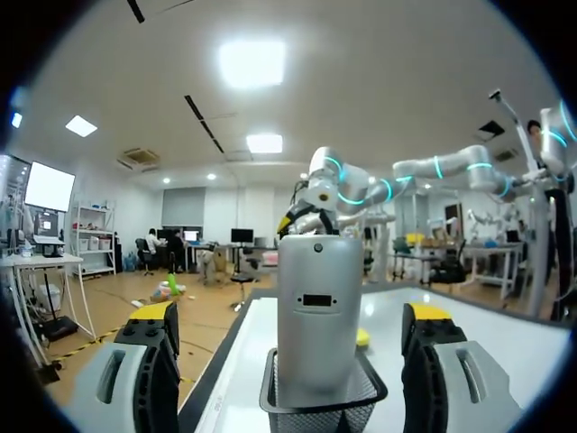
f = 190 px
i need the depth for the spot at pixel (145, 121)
189 centimetres

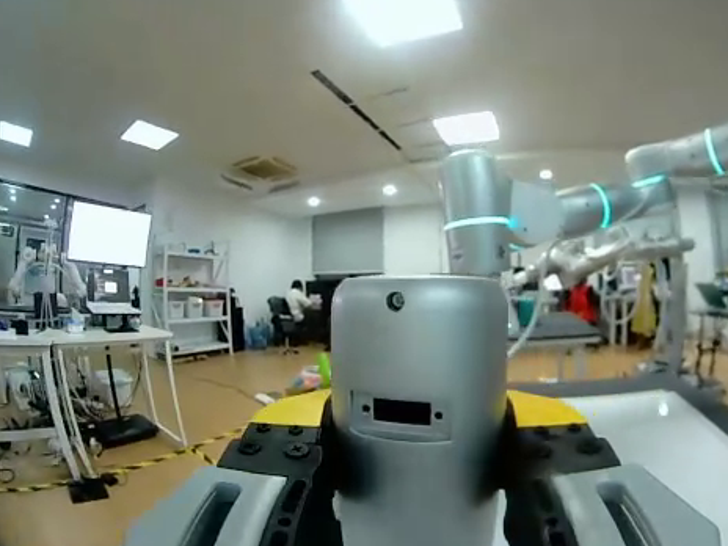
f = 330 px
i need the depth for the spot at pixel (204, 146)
343 centimetres

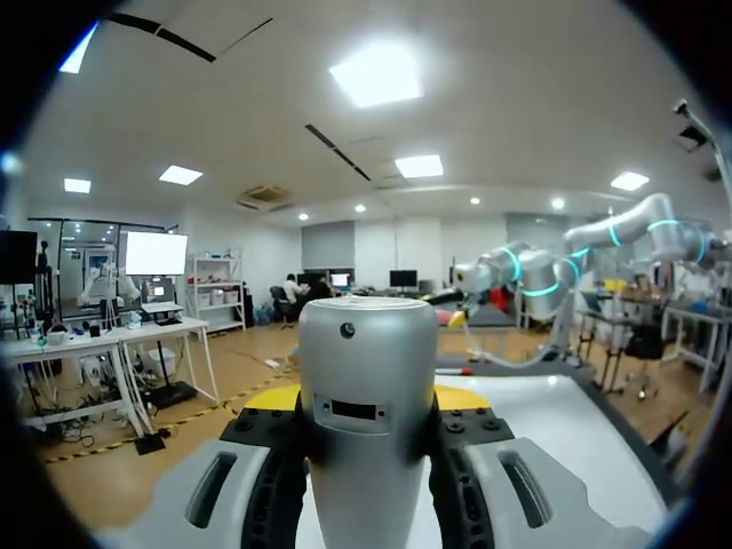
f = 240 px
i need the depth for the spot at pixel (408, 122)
209 centimetres

